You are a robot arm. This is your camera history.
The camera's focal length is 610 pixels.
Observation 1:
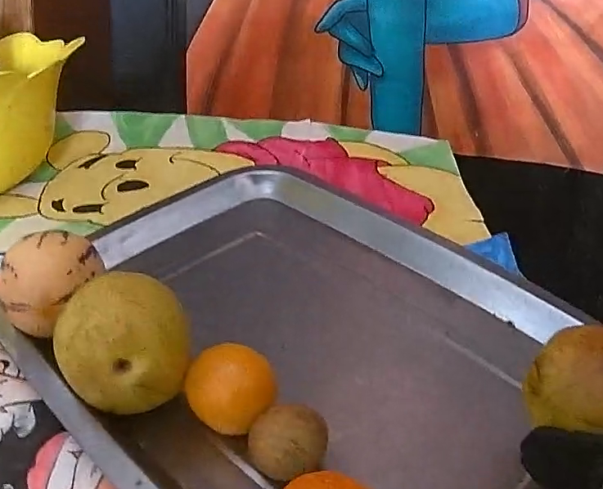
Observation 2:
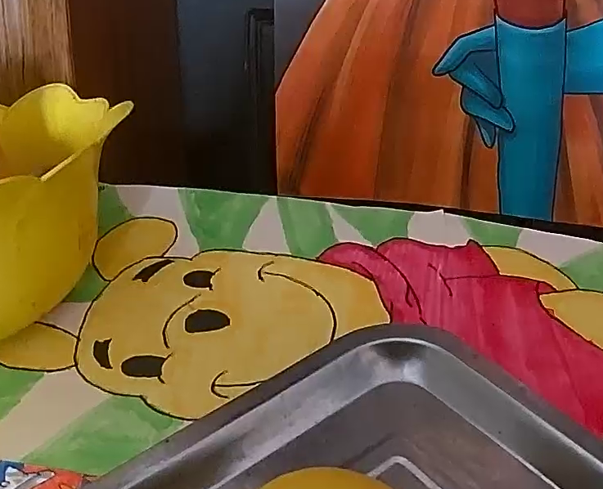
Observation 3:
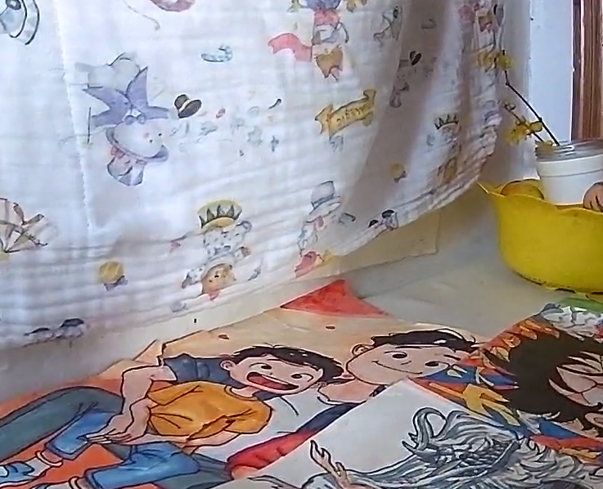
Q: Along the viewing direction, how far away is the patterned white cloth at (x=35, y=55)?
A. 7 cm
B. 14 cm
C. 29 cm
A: C.
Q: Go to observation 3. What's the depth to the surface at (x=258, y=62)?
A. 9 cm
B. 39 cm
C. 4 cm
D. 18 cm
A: B.
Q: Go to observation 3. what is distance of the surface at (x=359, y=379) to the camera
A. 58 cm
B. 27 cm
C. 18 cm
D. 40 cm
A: D.
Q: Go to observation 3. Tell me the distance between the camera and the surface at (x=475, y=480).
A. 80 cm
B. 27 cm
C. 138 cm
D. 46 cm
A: B.
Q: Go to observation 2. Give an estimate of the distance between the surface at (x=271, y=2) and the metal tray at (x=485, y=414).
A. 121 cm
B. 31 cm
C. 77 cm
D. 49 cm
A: D.
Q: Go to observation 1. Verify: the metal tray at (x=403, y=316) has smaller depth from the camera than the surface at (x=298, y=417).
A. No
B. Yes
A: A.
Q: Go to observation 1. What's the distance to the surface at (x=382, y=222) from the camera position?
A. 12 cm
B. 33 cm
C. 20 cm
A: B.
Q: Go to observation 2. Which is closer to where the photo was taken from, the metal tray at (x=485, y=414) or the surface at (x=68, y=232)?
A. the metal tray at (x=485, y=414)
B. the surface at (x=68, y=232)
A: A.
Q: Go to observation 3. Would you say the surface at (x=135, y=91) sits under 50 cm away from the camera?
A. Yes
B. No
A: A.
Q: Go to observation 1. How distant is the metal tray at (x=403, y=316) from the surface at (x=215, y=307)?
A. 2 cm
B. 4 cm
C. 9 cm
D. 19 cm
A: C.
